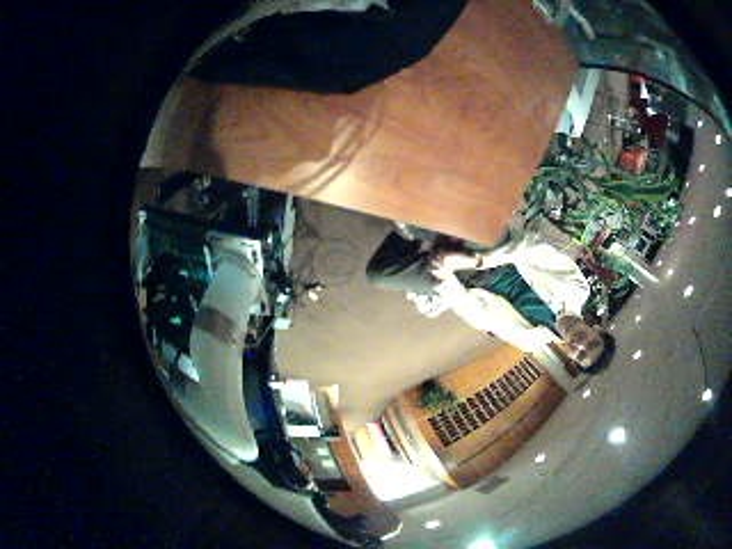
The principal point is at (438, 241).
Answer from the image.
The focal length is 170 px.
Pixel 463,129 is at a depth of 232 millimetres.
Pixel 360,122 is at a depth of 169 millimetres.
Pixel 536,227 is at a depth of 883 millimetres.
